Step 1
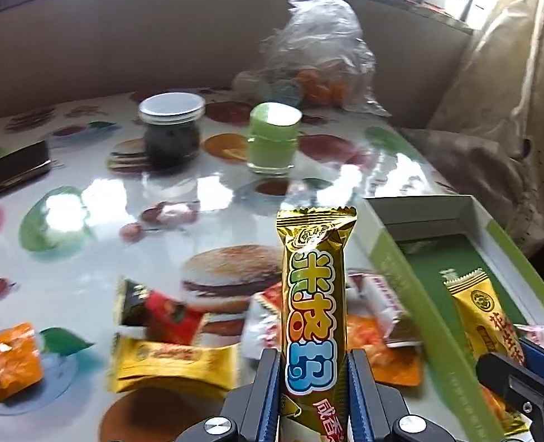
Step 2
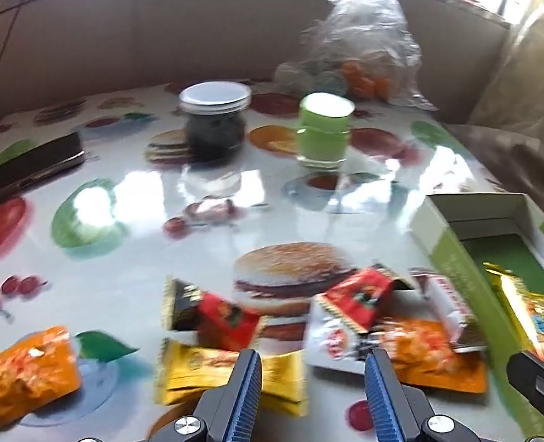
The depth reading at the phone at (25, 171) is 12.2 inches.
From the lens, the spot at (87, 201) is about 11.3 inches away.
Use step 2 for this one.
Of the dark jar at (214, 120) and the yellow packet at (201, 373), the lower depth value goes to the yellow packet.
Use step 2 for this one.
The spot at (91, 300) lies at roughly 8.3 inches from the camera.
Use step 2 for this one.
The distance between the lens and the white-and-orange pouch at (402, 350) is 7.4 inches.
